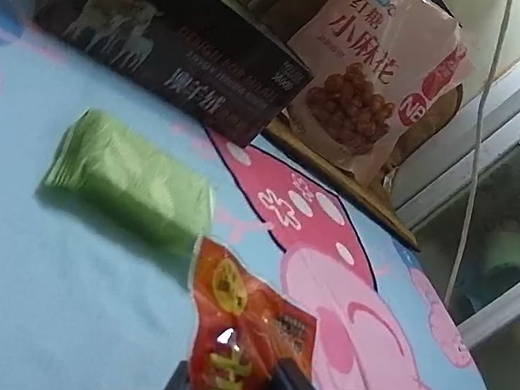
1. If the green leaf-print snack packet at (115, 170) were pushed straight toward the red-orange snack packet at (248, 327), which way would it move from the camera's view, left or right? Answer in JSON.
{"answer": "right"}
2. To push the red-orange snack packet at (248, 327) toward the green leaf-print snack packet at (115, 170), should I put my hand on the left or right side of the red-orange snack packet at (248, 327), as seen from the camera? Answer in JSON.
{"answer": "right"}
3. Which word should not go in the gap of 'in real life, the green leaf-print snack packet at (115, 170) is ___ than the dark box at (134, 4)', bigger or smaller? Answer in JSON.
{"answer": "bigger"}
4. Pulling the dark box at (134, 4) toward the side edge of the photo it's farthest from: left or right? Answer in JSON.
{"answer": "right"}
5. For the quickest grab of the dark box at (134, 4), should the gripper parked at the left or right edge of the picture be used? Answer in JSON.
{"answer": "left"}
